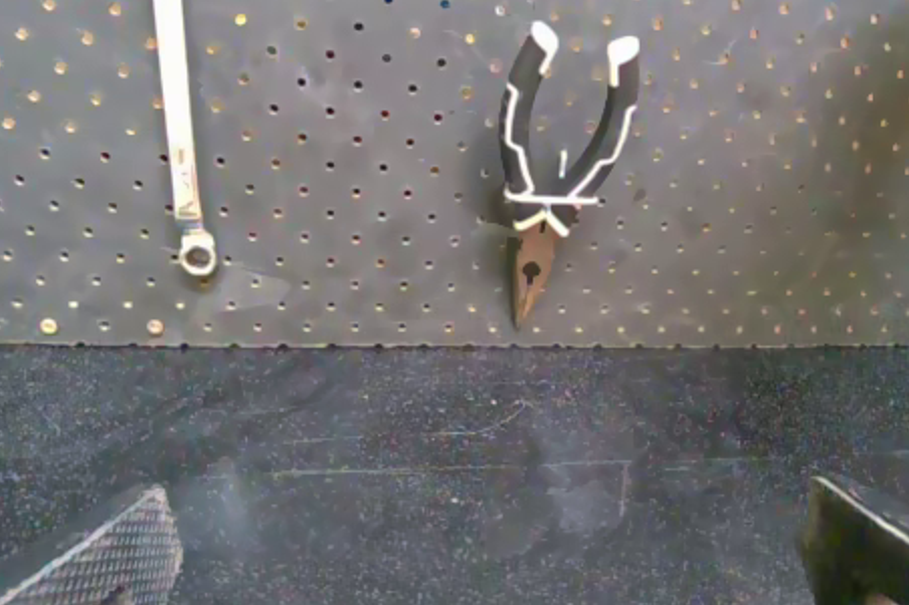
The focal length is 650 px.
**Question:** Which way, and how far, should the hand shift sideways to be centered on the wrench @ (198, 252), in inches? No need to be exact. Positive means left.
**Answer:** 6

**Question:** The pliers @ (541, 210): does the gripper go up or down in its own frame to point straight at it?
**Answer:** down

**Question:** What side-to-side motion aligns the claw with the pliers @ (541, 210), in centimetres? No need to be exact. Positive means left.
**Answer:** -2

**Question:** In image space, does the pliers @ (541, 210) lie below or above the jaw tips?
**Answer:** above

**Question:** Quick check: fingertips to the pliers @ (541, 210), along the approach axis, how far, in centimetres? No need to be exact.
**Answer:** 23

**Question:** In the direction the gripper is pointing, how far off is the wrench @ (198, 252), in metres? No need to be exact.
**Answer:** 0.22

